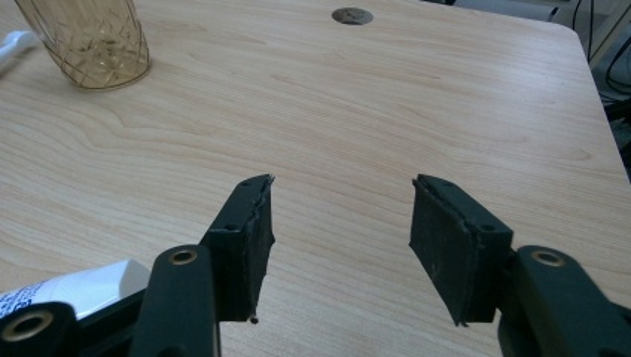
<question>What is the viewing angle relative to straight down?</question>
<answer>roughly 41 degrees</answer>
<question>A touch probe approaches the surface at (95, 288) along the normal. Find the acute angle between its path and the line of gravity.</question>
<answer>roughly 8 degrees</answer>
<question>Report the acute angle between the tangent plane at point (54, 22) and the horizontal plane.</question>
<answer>roughly 89 degrees</answer>
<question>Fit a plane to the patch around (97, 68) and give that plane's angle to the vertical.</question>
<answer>roughly 7 degrees</answer>
